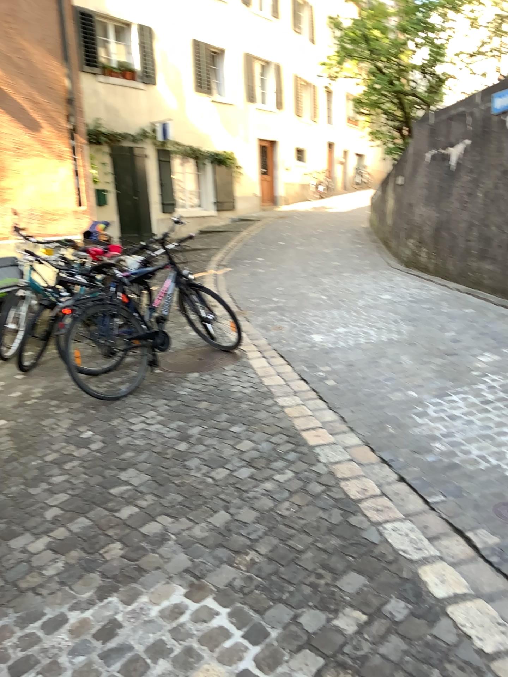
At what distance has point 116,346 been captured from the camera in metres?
4.14

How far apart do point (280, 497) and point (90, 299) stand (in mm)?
2298

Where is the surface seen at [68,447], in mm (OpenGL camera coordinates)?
(-1118, -663, -3383)

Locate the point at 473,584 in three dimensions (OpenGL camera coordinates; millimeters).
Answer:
(751, -853, -1938)

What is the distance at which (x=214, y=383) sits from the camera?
4.19 metres

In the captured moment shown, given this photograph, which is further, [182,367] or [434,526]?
[182,367]

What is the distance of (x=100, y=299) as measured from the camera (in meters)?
4.14

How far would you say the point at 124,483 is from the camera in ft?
9.35

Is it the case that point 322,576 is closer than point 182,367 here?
Yes

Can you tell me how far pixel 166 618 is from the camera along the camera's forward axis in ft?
6.29

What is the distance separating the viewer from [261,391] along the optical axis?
3.94 m

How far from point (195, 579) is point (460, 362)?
9.62ft

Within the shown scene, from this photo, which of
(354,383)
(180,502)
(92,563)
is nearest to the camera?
(92,563)

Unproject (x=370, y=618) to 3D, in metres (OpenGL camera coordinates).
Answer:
(0.37, -0.91, -1.81)

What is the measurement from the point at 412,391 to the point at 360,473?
1232 millimetres

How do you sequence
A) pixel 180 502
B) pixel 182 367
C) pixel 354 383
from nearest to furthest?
pixel 180 502, pixel 354 383, pixel 182 367

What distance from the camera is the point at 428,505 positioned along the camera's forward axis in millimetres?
2439

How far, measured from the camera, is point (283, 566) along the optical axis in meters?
2.10

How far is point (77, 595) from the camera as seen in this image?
82.3 inches

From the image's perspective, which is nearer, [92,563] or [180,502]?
[92,563]

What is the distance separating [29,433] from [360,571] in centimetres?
246

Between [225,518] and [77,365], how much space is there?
6.42 ft

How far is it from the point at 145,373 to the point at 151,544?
2.27m
